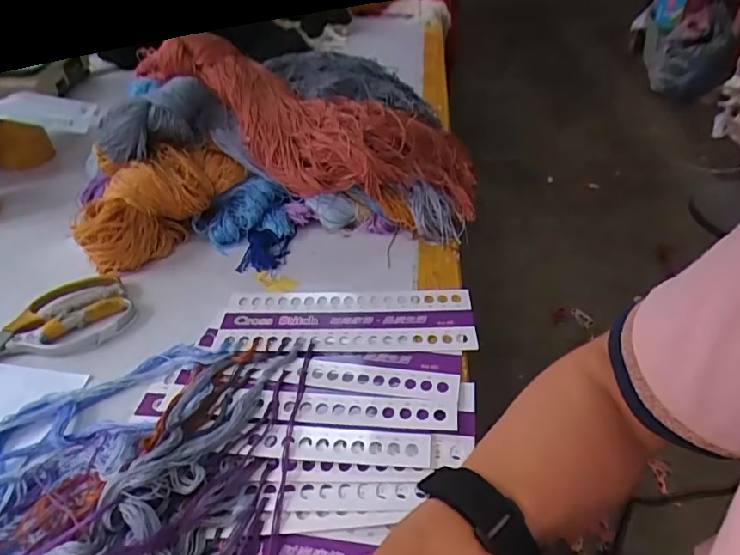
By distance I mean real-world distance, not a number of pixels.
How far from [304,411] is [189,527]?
115 mm

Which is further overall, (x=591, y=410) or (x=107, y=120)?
(x=107, y=120)

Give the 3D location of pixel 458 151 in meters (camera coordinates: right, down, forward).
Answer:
(0.115, -0.164, 0.684)

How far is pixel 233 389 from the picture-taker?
1.467ft

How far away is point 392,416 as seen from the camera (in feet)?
1.355

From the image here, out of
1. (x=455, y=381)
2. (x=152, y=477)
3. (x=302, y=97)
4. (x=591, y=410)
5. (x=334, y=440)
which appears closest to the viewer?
(x=591, y=410)

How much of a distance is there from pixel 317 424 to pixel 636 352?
23.5 cm

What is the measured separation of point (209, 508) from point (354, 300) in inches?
9.54

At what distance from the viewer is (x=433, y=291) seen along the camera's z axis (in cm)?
53.7

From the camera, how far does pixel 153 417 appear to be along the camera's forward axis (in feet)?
1.403

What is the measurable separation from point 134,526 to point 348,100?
1.640 feet

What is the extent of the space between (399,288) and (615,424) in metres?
0.276

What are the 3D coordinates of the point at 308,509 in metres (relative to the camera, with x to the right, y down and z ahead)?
(-0.042, 0.159, 0.360)

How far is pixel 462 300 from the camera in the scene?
1.723 ft

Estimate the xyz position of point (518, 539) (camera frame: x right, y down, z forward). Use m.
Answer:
(0.075, 0.132, 0.264)

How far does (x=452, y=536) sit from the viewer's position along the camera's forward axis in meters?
0.262

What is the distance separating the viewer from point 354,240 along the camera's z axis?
62.9 cm

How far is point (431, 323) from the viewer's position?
0.503 m

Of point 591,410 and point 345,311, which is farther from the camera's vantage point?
point 345,311

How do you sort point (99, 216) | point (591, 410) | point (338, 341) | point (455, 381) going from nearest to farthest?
1. point (591, 410)
2. point (455, 381)
3. point (338, 341)
4. point (99, 216)

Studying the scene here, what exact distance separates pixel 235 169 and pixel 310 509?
41.8 cm

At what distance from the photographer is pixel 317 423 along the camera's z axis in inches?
16.16

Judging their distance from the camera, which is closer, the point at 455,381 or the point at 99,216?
the point at 455,381
